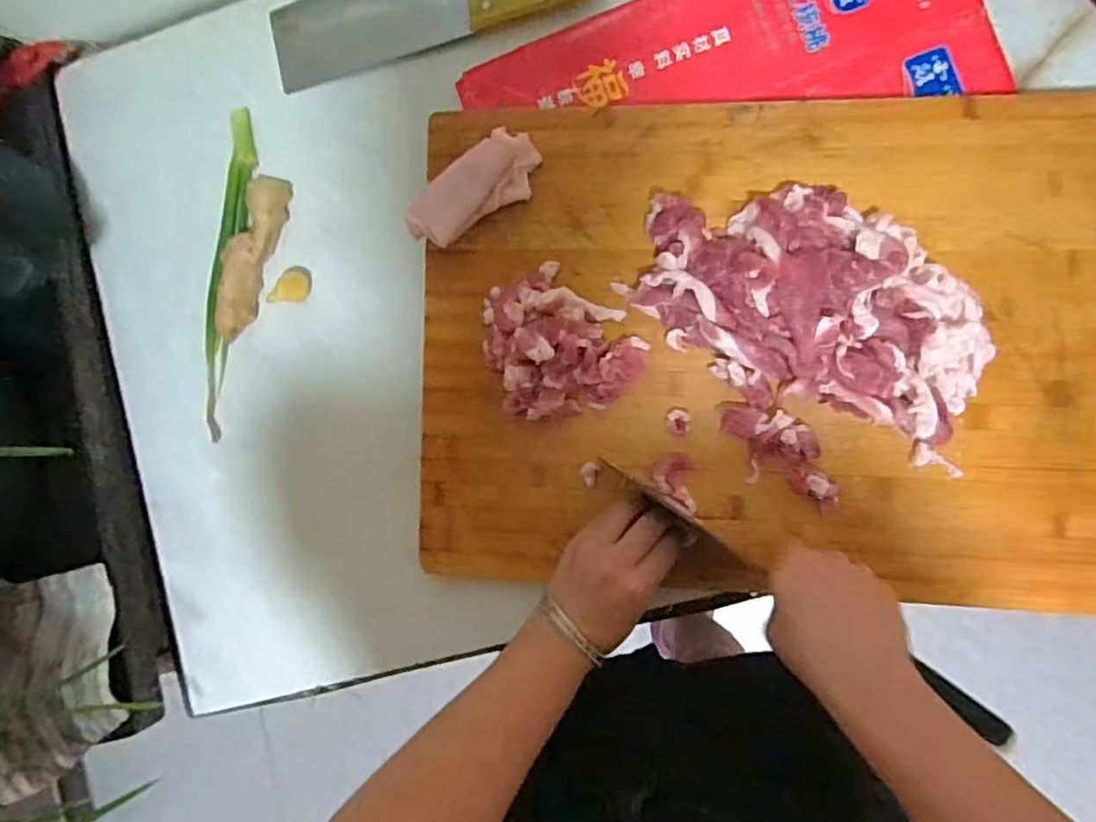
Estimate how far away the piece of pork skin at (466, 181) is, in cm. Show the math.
Edges: (412, 235), (533, 143)
Real span ≈ 11.9 cm
Apparent span = √((533 - 412)² + (235 - 143)²) = 152 px
Focal length ≈ 660 px
Distance from the camera = focal length × real span / apparent span = 660 × 11.9 / 152 = 51.7 cm
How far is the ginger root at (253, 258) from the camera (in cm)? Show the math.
Edges: (276, 177), (224, 342)
Real span ≈ 14.7 cm
Apparent span = √((276 - 224)² + (342 - 177)²) = 173 px
Distance from the camera = focal length × real span / apparent span = 660 × 14.7 / 173 = 56.1 cm
